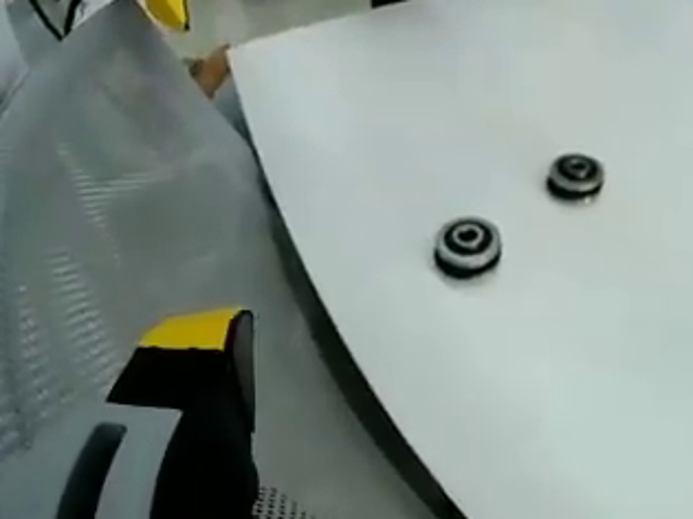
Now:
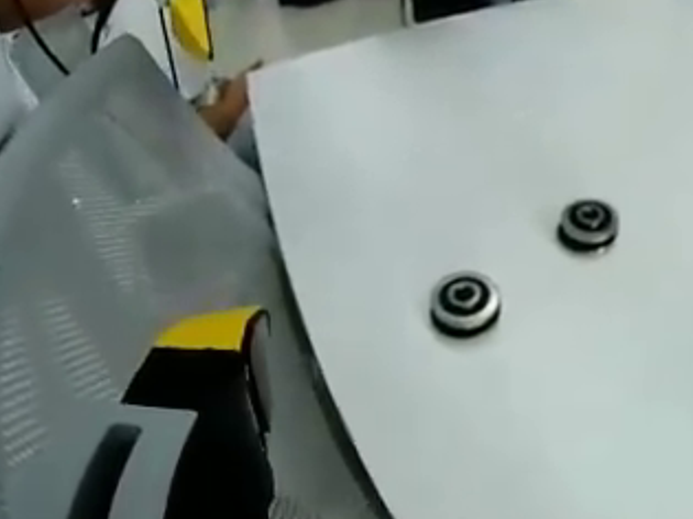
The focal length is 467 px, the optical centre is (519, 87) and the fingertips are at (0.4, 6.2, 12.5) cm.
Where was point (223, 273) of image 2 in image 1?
[218, 228]
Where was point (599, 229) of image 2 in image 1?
[586, 179]
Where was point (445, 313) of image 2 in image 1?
[450, 253]
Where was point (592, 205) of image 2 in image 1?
[579, 159]
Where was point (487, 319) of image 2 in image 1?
[489, 260]
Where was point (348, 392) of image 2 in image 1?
[356, 333]
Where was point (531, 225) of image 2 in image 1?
[521, 178]
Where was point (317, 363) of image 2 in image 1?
[320, 304]
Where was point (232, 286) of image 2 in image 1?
[227, 241]
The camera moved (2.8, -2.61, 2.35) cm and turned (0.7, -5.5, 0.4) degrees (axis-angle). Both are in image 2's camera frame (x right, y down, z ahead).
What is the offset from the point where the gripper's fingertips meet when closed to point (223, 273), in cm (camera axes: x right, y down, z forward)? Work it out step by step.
Same point in image 1: (218, 228)
Lens distortion: too large to triangulate
Estimated depth ≈ 26.0 cm
Right of the camera ≈ -20.7 cm
Down from the camera ≈ 13.0 cm
Offset = (right, down, depth) − fingertips = (-20.7, 13.0, 26.0) − (0.4, 6.2, 12.5) = (-21.1, 6.8, 13.5) cm
Between the fingers? no
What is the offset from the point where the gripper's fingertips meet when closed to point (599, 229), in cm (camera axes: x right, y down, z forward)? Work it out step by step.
Same point in image 1: (586, 179)
Lens distortion: too large to triangulate
Estimated depth ≈ 30.6 cm
Right of the camera ≈ 5.5 cm
Down from the camera ≈ 9.7 cm
Offset = (right, down, depth) − fingertips = (5.5, 9.7, 30.6) − (0.4, 6.2, 12.5) = (5.1, 3.5, 18.1) cm
Between the fingers? no
